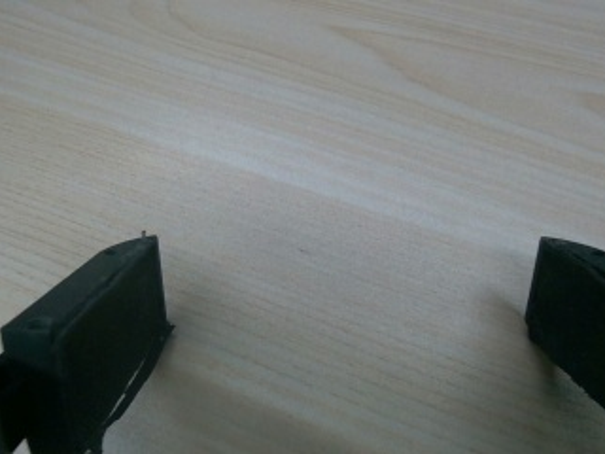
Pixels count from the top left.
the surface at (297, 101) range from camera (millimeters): 135
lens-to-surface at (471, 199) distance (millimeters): 116
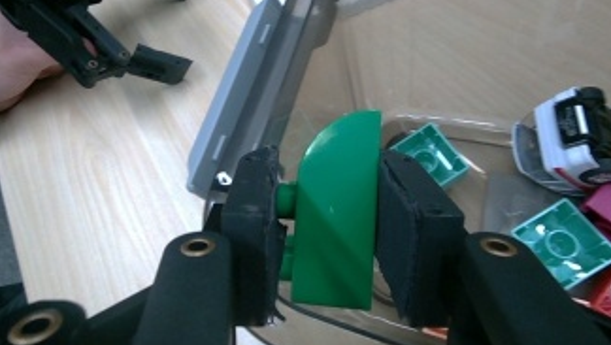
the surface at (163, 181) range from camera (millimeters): 269
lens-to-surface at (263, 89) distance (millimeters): 143
